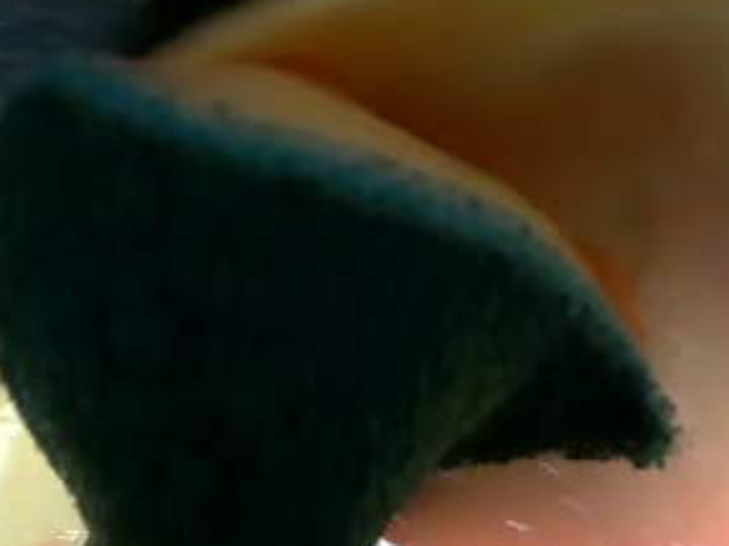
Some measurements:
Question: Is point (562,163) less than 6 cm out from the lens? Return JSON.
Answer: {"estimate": false}

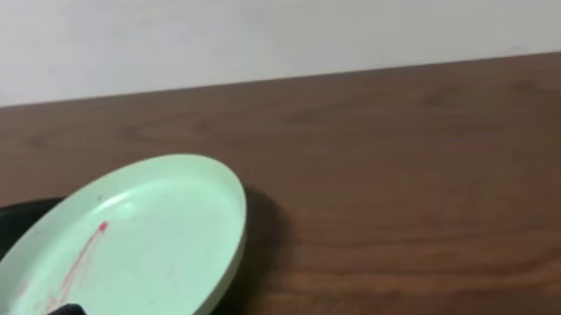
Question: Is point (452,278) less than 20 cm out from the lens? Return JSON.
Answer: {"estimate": false}

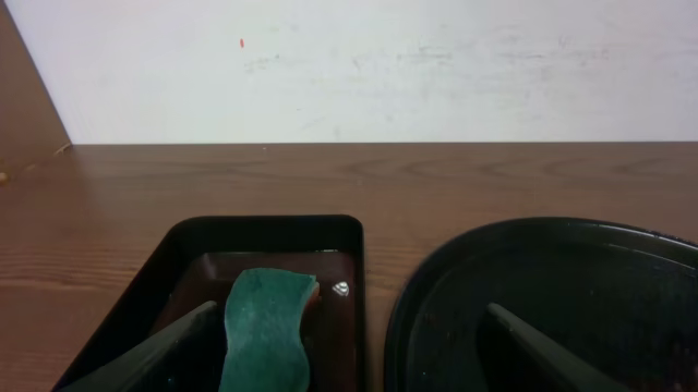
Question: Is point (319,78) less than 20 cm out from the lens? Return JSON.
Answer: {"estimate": false}

